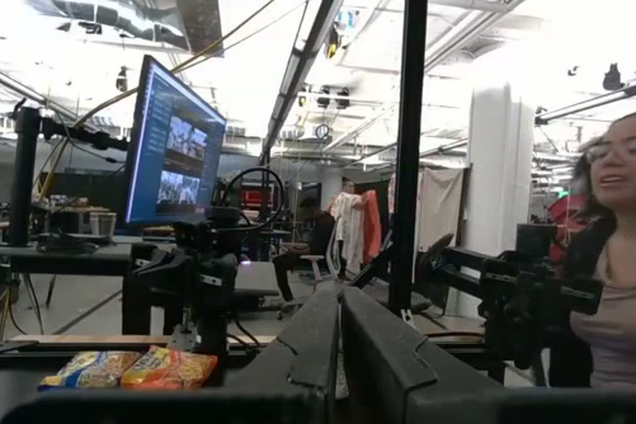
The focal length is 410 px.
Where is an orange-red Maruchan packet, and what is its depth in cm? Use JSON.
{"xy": [169, 370], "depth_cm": 63.4}
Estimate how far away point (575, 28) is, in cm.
358.9
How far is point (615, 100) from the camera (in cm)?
411.8
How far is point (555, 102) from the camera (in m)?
4.484
